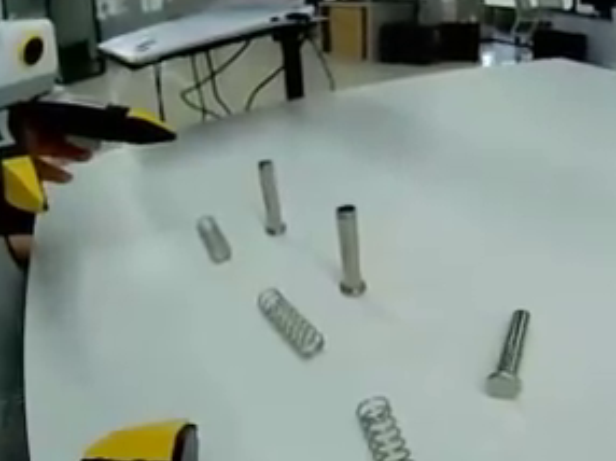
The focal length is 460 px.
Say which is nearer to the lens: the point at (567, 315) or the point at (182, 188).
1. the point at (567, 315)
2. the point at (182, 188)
1
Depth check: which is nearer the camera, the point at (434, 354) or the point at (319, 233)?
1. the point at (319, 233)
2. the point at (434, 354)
2
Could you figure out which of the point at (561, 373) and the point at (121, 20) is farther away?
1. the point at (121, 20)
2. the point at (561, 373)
1
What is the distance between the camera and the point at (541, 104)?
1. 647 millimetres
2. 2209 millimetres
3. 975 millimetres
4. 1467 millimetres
1
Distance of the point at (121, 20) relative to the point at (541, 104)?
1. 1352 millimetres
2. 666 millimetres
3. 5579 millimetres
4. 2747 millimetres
3
